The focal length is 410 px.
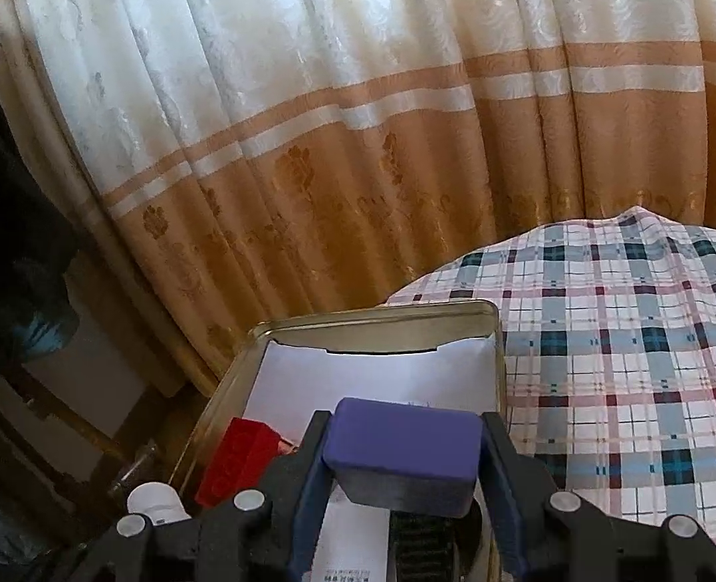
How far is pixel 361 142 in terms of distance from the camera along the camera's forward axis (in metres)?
0.563

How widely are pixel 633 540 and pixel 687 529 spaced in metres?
0.013

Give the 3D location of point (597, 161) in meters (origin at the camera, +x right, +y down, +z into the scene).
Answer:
(0.314, -0.179, 0.458)

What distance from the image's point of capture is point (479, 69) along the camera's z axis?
470 millimetres

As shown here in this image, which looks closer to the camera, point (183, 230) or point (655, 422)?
point (655, 422)

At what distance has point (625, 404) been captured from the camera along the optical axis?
0.220 metres

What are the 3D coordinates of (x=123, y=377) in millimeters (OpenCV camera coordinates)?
(-829, 285, 1242)

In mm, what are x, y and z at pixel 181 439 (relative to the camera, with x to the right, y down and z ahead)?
(-584, 467, 1180)

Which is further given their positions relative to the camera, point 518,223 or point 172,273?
point 172,273

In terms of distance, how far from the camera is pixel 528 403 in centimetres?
25.3

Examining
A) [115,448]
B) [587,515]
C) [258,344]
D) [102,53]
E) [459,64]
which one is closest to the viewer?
[587,515]

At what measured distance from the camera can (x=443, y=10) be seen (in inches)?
16.75

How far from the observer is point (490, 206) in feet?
1.881

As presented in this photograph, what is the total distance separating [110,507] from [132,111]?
0.922 m

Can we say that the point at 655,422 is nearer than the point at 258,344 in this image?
Yes

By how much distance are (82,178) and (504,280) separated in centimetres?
100.4

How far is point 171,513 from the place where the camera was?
15.6 centimetres

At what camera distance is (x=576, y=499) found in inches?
2.76

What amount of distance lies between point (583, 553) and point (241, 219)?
0.786 meters

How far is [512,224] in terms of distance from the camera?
595mm

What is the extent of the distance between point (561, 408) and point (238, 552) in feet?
0.787

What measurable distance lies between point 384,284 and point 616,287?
0.558 m

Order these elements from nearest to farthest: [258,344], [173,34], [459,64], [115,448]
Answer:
[258,344] → [459,64] → [173,34] → [115,448]
